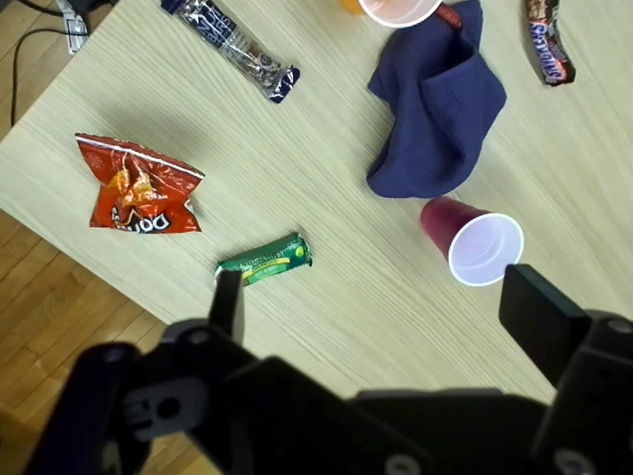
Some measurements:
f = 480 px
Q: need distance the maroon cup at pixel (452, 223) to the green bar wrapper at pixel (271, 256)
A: That's roughly 22.6 cm.
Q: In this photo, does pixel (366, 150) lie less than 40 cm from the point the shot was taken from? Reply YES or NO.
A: NO
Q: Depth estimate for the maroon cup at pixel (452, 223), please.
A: I'd say 58.6 cm.
